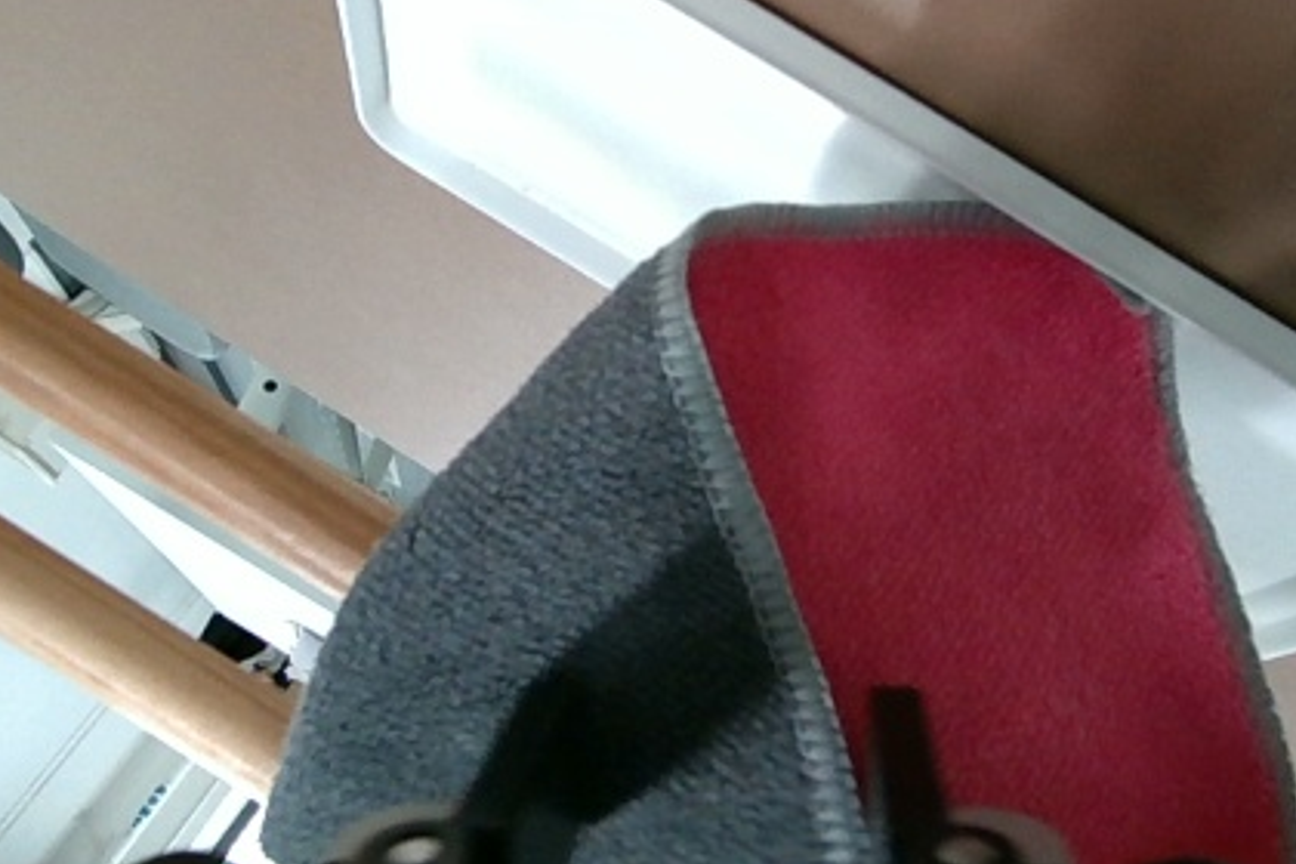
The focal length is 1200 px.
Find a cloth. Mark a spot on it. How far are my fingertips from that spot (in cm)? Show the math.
Where the fingertips would meet: pixel (718, 752), depth ≈ 16.4 cm
Cloth: pixel (850, 448), depth ≈ 16.1 cm
Forward = object depth - fingertip depth = 16.1 - 16.4 = -0.3 cm
Right of the fingertips ≈ 1.8 cm
Down from the fingertips ≈ -4.2 cm
Straight-line distance = sqrt(forward^2 + right^2 + down^2) = sqrt((-0.3)^2 + 1.8^2 + (-4.2)^2) = 4.6 cm
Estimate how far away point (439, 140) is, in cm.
28.5
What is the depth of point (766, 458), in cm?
15.6
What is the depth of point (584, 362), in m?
0.161
